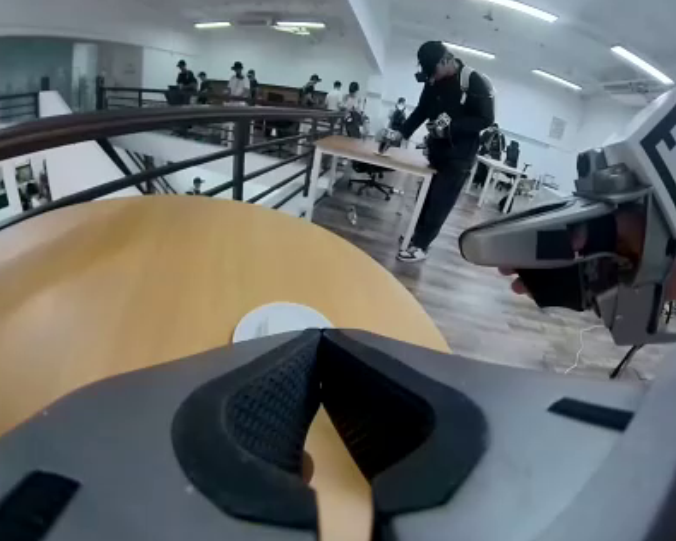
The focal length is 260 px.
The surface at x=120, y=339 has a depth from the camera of 0.30 m.
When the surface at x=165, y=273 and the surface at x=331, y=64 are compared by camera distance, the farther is the surface at x=331, y=64.
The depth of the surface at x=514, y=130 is 5.56 m.
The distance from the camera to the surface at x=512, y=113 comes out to 5.33 m.
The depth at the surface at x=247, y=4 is 3.89 m.
